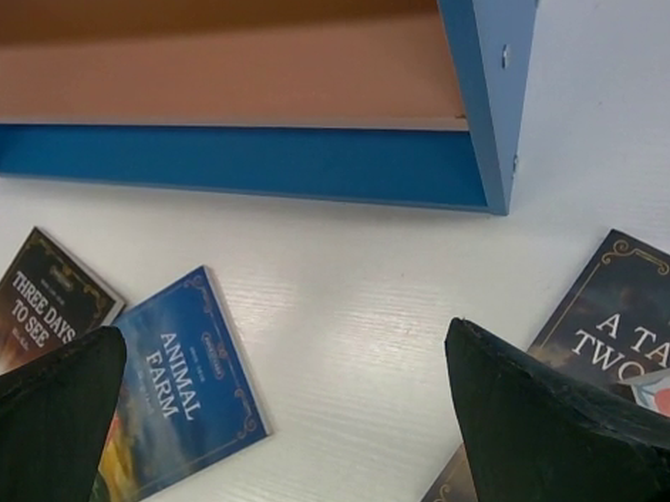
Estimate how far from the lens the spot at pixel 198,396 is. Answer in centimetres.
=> 41.6 cm
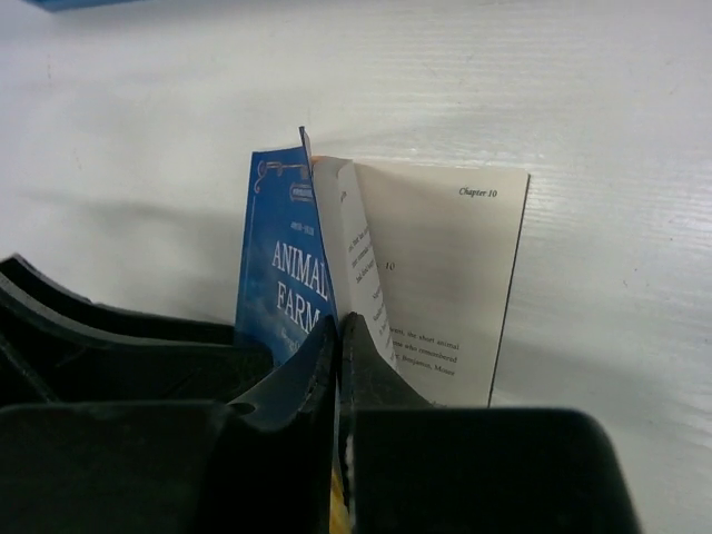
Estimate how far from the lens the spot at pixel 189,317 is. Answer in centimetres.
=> 27.8 cm
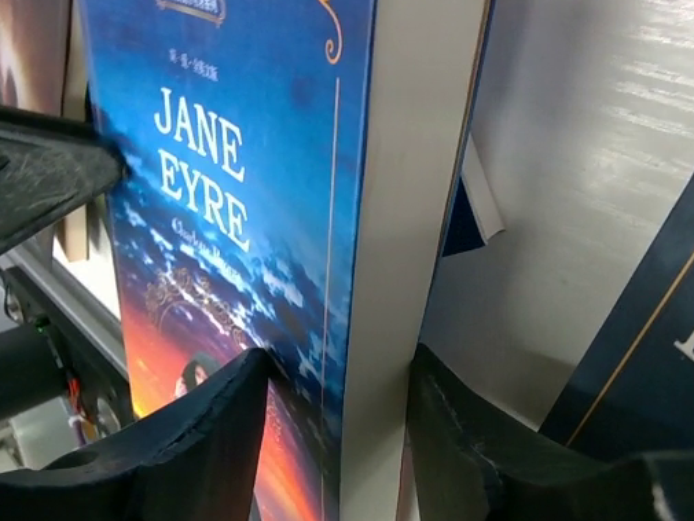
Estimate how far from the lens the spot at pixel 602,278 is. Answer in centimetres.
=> 11.4 cm
